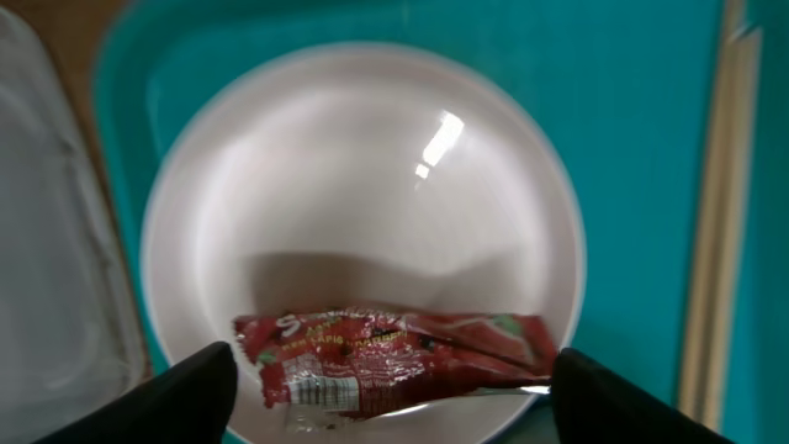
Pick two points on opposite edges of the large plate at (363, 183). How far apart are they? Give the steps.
Real size: about 17.5 cm
Edges: (148, 208), (571, 188)
Apparent size = sqrt((571 - 148)^2 + (208 - 188)^2) = 423 px
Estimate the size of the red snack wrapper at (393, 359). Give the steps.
Real size: about 12.9 cm
Edges: (259, 372), (552, 345)
Apparent size = sqrt((552 - 259)^2 + (372 - 345)^2) = 294 px
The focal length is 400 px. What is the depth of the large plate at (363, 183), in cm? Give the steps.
Distance = focal length * real size / apparent size = 400 * 17.5 / 423 = 16.5 cm
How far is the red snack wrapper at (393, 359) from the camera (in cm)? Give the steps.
Distance = focal length * real size / apparent size = 400 * 12.9 / 294 = 17.6 cm
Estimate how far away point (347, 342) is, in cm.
17.1
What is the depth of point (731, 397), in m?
0.204
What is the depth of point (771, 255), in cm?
18.9
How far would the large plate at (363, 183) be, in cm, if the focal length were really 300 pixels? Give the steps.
Distance = focal length * real size / apparent size = 300 * 17.5 / 423 = 12.4 cm
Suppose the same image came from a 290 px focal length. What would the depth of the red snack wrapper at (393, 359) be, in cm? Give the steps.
Distance = focal length * real size / apparent size = 290 * 12.9 / 294 = 12.7 cm
